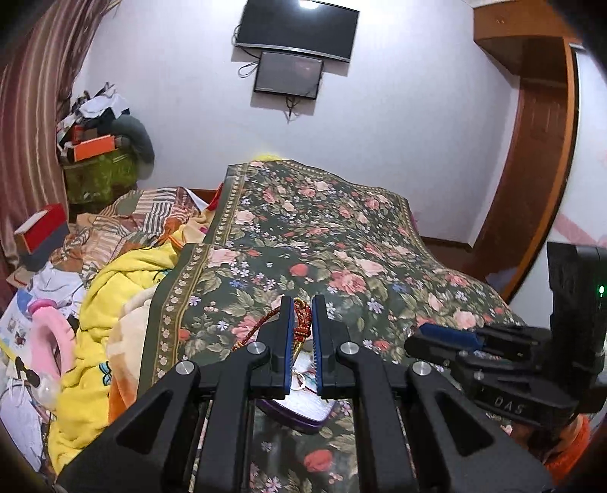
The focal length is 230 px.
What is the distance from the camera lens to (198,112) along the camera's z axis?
125.1 centimetres

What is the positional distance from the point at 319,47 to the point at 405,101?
0.717m

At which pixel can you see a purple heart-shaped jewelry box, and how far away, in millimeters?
(303,410), 167 millimeters

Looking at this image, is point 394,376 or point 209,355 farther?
point 209,355

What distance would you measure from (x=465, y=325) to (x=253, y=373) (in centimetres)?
36.5

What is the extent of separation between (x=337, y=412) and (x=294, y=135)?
60.27 inches

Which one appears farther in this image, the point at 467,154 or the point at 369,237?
the point at 467,154

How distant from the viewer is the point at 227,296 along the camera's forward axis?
0.999 feet

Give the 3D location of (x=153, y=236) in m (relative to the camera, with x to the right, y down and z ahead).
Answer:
(-0.556, -0.031, 0.727)

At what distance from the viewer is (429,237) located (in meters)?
2.005

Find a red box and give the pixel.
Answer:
(41, 227)

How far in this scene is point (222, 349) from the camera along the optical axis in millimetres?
238

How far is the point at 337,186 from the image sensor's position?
87.7cm

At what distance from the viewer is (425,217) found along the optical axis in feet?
6.149

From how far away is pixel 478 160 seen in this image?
159.5 cm

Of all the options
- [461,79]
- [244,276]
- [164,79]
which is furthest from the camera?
[461,79]

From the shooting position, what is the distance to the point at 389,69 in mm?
1201

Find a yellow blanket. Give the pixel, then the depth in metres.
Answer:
(114,303), 0.291 metres

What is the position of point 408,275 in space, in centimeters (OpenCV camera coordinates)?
(19.3, 5.7, 40.3)

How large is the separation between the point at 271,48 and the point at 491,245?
2.411 meters
